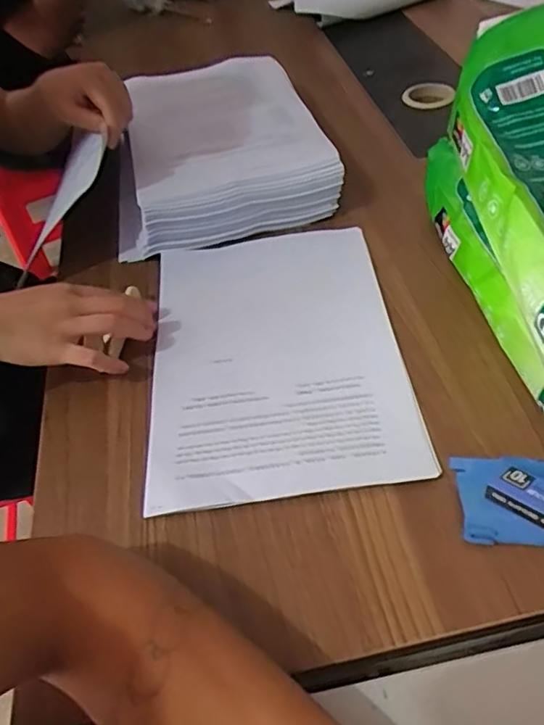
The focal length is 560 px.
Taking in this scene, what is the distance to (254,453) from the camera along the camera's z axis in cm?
42.0

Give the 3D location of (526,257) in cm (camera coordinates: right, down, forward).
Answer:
(17.4, -7.2, 38.1)

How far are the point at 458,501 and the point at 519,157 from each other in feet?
0.88

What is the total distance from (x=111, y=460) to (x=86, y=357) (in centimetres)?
8.5

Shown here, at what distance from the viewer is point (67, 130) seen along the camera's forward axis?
0.76m

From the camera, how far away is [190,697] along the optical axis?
0.27 m

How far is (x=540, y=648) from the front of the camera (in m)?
0.32

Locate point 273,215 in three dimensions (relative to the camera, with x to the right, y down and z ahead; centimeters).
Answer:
(0.2, -15.7, 59.3)

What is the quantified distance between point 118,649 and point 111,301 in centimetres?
27.9

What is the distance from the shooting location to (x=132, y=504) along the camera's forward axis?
0.41 metres

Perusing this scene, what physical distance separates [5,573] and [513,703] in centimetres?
28.0

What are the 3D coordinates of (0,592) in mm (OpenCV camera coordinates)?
(-140, 119, 286)

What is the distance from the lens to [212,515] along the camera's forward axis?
0.40 meters

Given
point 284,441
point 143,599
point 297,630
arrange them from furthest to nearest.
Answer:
point 284,441, point 297,630, point 143,599

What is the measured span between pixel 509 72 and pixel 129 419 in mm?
431

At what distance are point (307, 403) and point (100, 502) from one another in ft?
0.58

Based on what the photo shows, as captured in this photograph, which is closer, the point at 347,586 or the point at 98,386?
the point at 347,586

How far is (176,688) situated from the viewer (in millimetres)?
270

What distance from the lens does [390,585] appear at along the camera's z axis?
35.0 cm

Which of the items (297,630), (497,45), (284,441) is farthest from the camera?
(497,45)

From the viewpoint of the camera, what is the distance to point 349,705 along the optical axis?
12.06 inches

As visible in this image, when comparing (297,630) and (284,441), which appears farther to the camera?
(284,441)

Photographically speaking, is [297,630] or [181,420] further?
[181,420]
